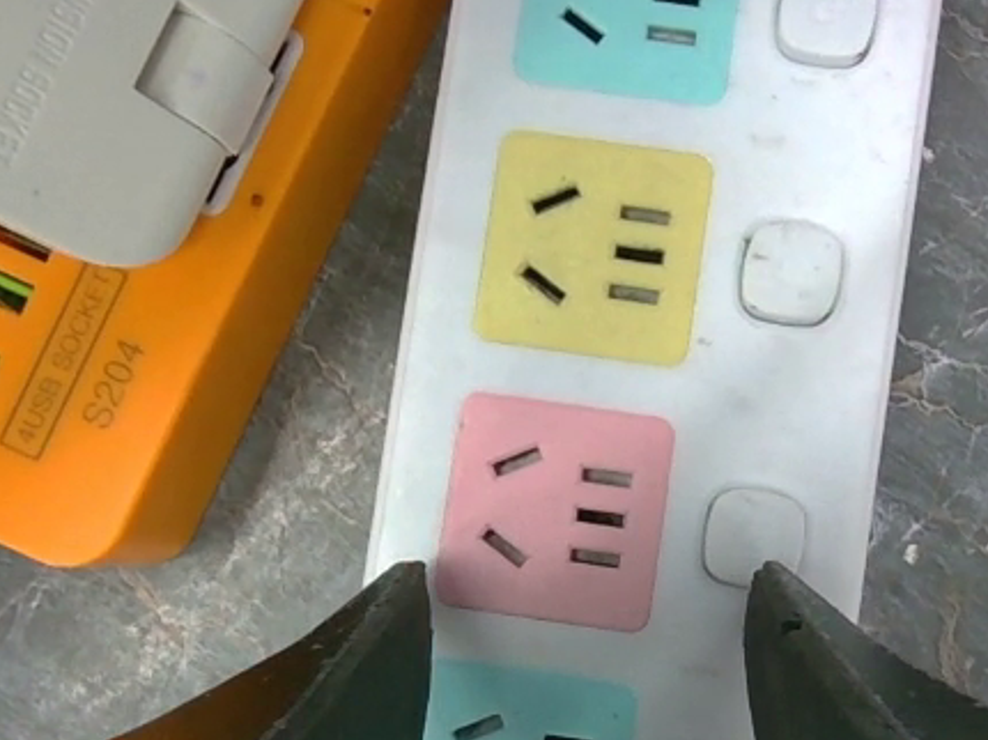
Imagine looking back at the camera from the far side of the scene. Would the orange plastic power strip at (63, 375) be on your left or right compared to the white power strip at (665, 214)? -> Right
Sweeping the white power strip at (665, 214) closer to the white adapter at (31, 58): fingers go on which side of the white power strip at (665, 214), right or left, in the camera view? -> Right
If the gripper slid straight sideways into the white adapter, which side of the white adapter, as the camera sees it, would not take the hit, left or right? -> Left
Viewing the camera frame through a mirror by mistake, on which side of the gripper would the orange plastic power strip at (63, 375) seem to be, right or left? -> Right
